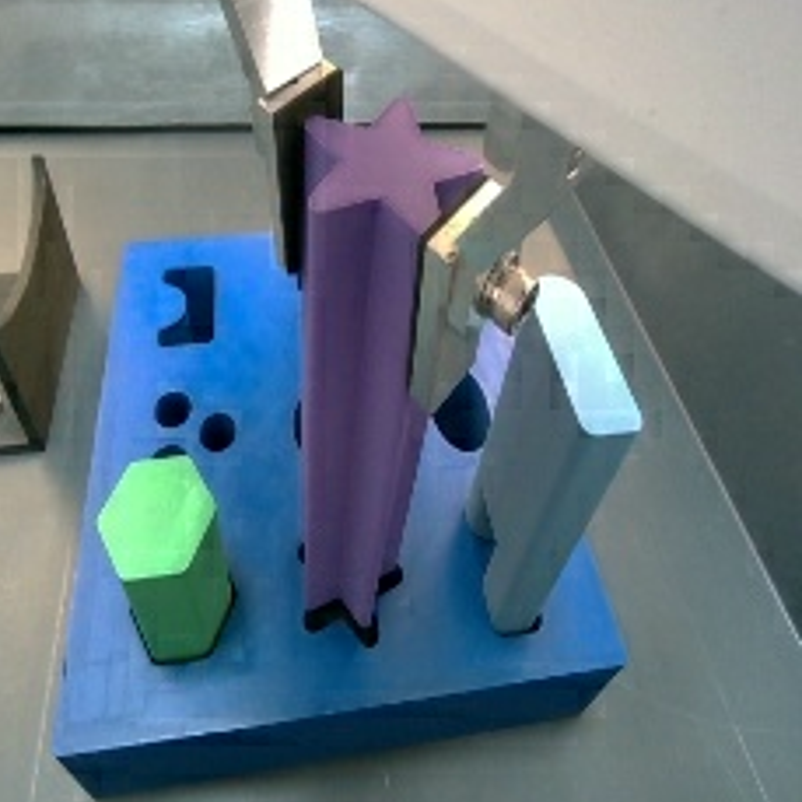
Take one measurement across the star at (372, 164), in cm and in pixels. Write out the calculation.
Real size ≈ 3.9 cm
Endpoints: (313, 164), (478, 164)
Size in pixels = 478 - 313 = 165 px
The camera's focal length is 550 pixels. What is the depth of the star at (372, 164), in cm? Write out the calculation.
Depth = focal length · real size / size in pixels = 550 · 3.9 / 165 = 13.0 cm
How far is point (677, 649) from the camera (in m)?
0.282
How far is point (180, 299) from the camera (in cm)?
31.9
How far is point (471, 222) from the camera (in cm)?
11.1
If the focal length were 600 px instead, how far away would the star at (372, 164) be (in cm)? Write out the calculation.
Depth = focal length · real size / size in pixels = 600 · 3.9 / 165 = 14.2 cm
